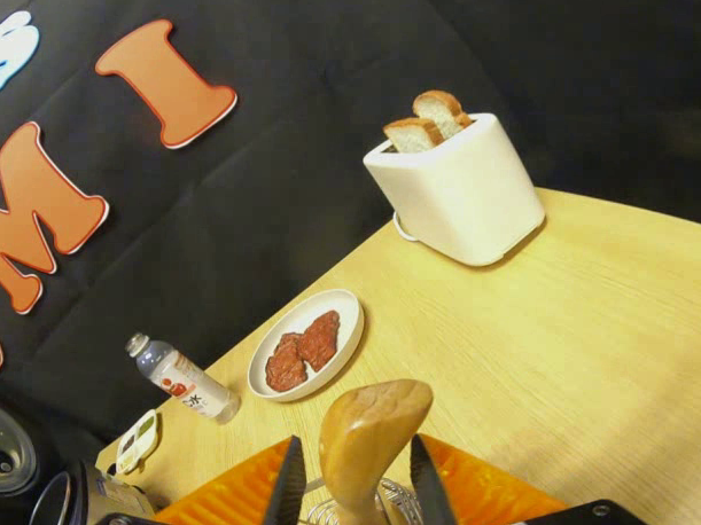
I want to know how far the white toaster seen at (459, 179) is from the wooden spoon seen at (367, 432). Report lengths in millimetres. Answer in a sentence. The white toaster seen at (459, 179) and the wooden spoon seen at (367, 432) sit about 292 mm from each other.
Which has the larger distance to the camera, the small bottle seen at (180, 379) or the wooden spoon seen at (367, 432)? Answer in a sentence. When the small bottle seen at (180, 379) and the wooden spoon seen at (367, 432) are compared by camera distance, the farther is the small bottle.
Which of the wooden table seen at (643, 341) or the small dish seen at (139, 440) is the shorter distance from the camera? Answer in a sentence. When the wooden table seen at (643, 341) and the small dish seen at (139, 440) are compared by distance to the camera, the closer is the wooden table.
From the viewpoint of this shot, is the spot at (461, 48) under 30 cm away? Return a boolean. False
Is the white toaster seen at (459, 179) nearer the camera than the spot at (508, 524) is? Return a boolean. False
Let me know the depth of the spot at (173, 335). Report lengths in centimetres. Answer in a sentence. The range from the camera to the spot at (173, 335) is 70 cm.
